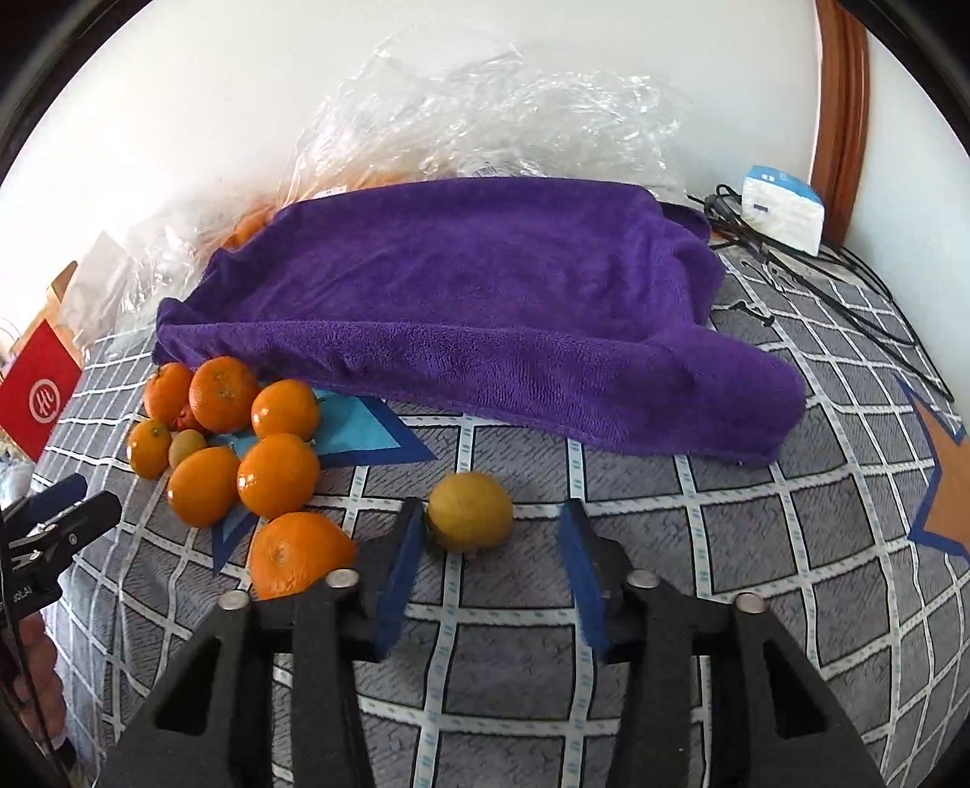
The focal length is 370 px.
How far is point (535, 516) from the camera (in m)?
0.13
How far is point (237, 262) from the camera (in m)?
0.24
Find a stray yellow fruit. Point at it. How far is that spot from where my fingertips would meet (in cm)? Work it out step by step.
Where the fingertips would meet: at (495, 515), depth ≈ 12.9 cm
Stray yellow fruit: at (470, 510), depth ≈ 10.6 cm
Forward = object depth − fingertip depth = 10.6 − 12.9 = -2.3 cm
Right of the fingertips ≈ -0.8 cm
Down from the fingertips ≈ -0.8 cm
Distance = √(forward² + right² + down²) = √((-2.3)² + (-0.8)² + (-0.8)²) = 2.6 cm
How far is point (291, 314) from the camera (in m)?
0.22
